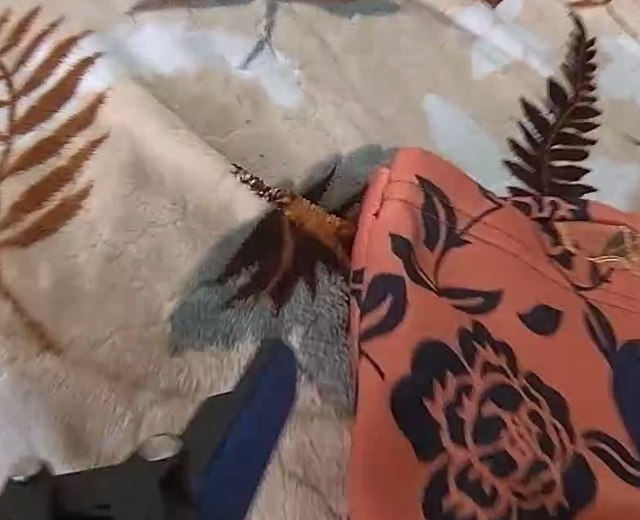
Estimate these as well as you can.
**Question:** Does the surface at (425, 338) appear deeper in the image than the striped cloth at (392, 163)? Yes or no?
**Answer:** no striped cloth in view

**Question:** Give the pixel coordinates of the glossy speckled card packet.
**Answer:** not in this picture

